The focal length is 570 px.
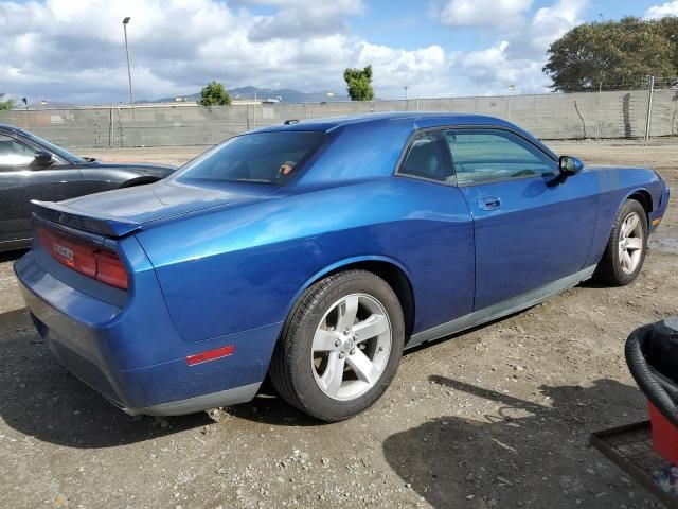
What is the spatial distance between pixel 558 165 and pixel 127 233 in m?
2.94

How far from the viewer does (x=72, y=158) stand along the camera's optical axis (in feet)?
20.3

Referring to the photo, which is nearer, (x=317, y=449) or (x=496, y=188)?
(x=317, y=449)

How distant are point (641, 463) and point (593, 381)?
112cm

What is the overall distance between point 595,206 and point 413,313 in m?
1.89

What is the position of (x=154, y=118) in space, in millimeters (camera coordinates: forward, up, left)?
(28766, 6859, 9314)

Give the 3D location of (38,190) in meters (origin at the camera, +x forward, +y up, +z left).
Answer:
(5.76, 0.65, 3.03)

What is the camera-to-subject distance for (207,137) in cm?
2883

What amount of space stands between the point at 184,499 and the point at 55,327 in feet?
3.16

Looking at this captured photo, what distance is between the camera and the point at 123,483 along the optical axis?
2393 millimetres

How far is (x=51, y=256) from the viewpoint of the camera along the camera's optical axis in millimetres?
2834

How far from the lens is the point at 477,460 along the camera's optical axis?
2488 mm

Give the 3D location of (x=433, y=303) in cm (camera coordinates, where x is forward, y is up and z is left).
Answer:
(310, -27, -51)

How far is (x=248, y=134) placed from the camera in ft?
12.3

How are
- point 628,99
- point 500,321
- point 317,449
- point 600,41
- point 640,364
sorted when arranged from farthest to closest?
point 600,41 → point 628,99 → point 500,321 → point 317,449 → point 640,364

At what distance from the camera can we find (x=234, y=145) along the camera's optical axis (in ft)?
12.0

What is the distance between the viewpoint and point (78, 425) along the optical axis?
111 inches

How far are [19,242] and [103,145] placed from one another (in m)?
25.0

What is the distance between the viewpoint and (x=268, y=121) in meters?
28.6

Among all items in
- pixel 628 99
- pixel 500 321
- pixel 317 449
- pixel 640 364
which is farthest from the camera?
pixel 628 99

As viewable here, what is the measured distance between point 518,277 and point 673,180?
8.57 meters

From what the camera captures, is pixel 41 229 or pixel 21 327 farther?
pixel 21 327

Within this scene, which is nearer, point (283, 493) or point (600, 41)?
point (283, 493)
